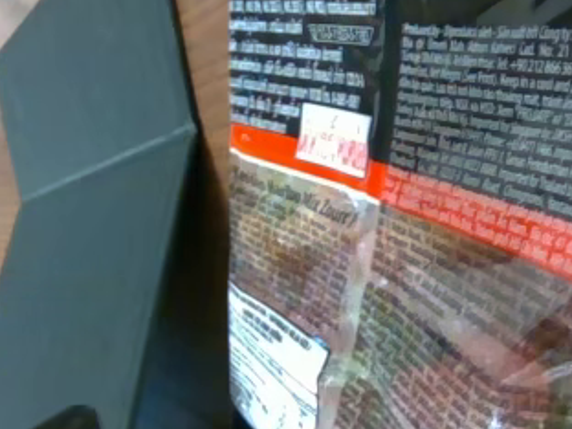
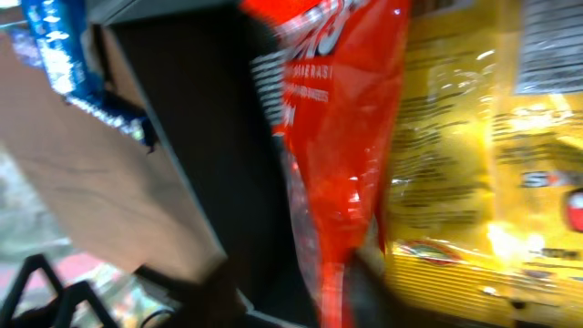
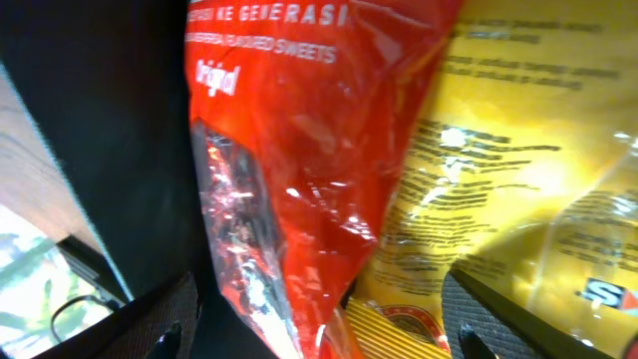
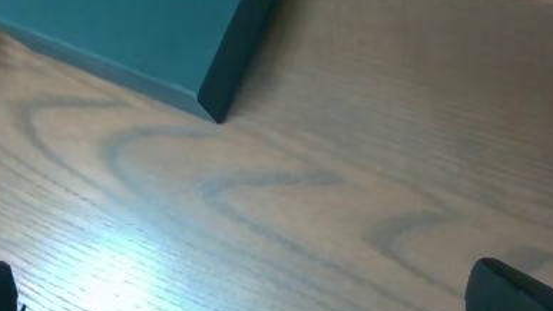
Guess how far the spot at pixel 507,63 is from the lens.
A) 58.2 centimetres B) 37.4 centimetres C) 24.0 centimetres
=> B
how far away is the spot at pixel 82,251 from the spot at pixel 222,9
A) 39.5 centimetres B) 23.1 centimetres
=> B
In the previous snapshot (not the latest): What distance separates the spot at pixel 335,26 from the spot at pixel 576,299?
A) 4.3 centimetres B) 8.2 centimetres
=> B
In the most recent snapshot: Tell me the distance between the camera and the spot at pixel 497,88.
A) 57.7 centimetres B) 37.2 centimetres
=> B
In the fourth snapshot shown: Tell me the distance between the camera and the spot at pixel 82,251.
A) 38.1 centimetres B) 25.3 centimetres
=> A
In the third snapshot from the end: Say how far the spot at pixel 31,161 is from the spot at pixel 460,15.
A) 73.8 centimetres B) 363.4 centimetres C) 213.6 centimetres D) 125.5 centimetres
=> A
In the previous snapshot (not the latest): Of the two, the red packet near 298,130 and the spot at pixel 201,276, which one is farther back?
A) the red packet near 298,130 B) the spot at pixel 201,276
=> B
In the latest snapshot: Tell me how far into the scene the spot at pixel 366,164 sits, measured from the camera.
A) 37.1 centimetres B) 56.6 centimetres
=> A
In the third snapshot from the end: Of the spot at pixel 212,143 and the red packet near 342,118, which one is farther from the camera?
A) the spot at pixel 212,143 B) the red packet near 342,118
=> A
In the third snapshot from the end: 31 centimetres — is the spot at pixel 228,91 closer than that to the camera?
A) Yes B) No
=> A
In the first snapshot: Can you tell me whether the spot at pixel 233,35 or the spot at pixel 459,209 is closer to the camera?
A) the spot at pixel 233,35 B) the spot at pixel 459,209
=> B
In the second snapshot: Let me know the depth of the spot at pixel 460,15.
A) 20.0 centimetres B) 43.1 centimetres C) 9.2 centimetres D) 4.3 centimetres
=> C
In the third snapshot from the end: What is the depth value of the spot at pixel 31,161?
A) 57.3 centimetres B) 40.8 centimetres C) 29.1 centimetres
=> A
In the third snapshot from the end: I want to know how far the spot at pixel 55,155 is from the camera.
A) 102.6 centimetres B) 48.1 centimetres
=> B
